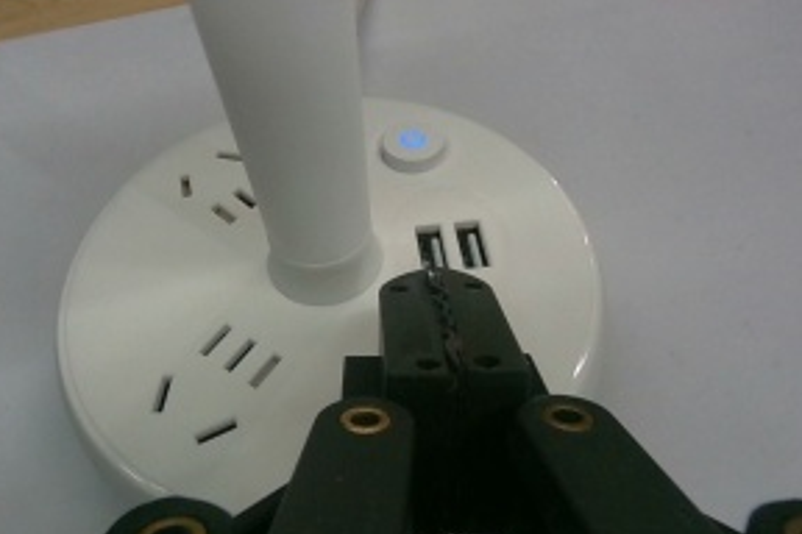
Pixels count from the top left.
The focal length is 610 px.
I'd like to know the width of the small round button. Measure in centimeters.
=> 1.5 cm wide.
